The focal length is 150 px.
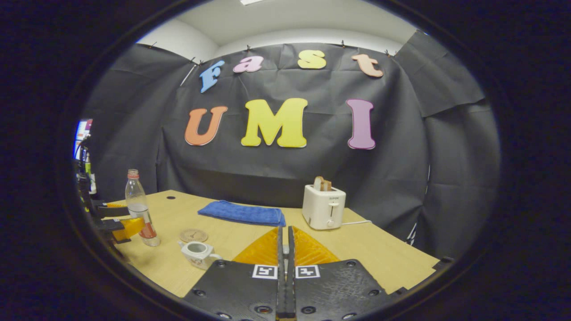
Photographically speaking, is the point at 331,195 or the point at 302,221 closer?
the point at 331,195

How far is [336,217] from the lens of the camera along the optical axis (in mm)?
462

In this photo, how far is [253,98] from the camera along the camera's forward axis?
79.5cm

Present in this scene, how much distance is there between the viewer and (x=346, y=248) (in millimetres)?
326

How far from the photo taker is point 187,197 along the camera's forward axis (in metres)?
0.691

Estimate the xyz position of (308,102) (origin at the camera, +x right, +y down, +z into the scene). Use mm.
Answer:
(122, -392, 734)

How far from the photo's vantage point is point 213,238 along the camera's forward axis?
33.8 cm

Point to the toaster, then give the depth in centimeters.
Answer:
(324, 207), 46.3 centimeters

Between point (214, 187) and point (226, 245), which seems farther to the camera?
point (214, 187)

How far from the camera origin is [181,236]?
0.931 ft

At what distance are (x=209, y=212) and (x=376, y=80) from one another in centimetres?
123.4

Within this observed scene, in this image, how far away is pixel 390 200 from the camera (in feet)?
1.984

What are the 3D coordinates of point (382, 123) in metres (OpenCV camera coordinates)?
(0.521, -0.249, 0.624)

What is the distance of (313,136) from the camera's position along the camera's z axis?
0.718m

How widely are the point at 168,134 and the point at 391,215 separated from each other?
5.341 feet

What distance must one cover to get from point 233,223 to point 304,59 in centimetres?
121.1

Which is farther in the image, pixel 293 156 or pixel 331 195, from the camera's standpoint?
pixel 293 156

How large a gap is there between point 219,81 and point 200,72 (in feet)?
1.324
